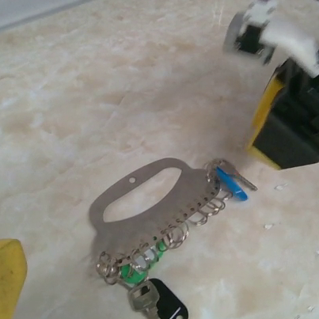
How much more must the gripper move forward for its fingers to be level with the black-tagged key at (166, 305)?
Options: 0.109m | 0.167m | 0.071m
0.109m
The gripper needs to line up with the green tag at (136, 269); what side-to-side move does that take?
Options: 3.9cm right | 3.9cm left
3.9cm left
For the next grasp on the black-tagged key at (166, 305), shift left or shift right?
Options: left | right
left
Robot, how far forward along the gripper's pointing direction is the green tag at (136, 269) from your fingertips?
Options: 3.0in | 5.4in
5.4in
